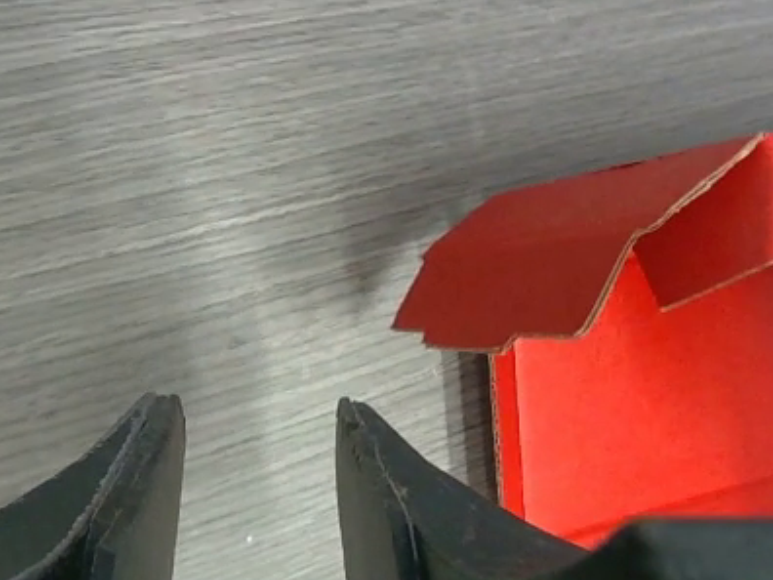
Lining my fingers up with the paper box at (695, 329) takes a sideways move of 13.7 centimeters right.
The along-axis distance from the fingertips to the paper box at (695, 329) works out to 7.0 centimeters.
